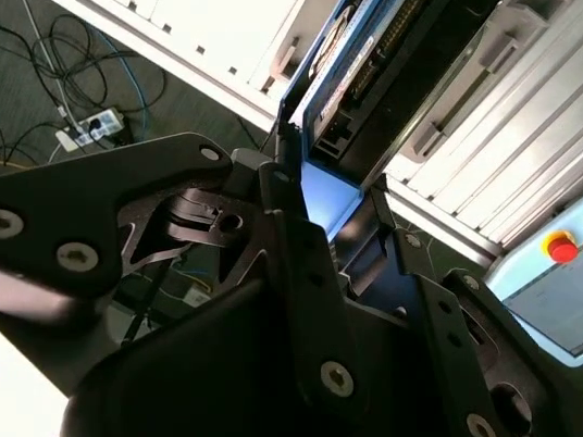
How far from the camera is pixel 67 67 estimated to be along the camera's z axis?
127.5 cm

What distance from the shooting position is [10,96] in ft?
4.37

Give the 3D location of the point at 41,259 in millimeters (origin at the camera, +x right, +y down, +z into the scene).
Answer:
(-38, 6, 65)

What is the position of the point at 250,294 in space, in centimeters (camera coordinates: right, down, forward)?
(-0.8, 1.4, 8.3)

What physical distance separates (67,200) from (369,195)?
93 millimetres

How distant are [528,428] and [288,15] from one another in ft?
1.37

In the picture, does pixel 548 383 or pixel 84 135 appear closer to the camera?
pixel 548 383

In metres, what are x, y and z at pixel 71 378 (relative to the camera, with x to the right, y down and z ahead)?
(-0.032, 0.023, 0.063)

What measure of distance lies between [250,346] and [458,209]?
19.97 inches

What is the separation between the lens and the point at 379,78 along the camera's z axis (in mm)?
129

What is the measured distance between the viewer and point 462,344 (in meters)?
0.09

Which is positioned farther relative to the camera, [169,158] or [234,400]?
[169,158]

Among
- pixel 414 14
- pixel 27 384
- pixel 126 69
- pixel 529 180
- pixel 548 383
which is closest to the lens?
pixel 27 384

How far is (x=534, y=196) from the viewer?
515mm

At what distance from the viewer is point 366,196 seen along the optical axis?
5.63 inches

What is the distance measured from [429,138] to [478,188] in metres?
0.11

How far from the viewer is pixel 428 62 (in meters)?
0.12

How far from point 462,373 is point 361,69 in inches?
3.53

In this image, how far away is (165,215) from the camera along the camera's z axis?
0.345ft

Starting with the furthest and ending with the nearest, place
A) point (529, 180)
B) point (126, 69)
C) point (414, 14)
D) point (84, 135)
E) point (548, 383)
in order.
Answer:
1. point (84, 135)
2. point (126, 69)
3. point (529, 180)
4. point (414, 14)
5. point (548, 383)

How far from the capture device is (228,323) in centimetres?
7.5

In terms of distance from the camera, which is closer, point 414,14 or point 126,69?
point 414,14

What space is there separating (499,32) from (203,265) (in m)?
1.33
